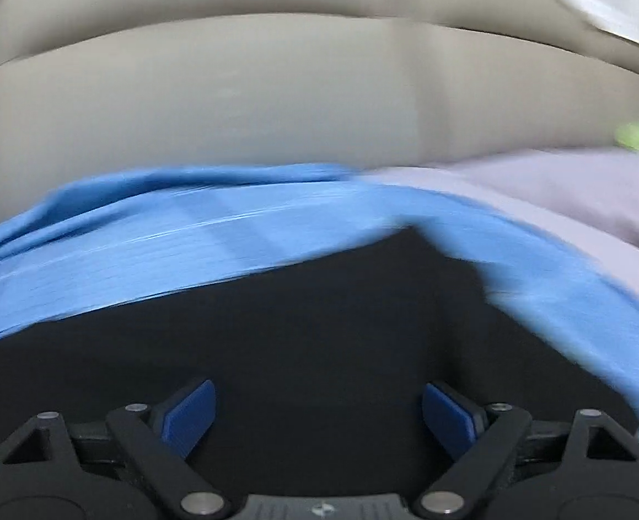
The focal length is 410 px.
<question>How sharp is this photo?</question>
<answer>It's fairly soft, with noticeable motion blur on the fabric, especially toward the right side.</answer>
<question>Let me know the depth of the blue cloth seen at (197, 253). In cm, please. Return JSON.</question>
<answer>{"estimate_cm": 27.9}</answer>
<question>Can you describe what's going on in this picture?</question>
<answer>A black gripper with blue pads reaches in from the bottom edge toward a pile of fabric. Black material lies in front, with bright blue and pale lilac cloth behind it. A smooth beige padded surface fills the background.</answer>
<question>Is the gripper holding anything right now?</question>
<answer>No, its jaws are open with nothing clearly gripped between them, though dark fabric lies just beyond.</answer>
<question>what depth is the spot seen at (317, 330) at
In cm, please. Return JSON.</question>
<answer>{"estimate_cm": 18.7}</answer>
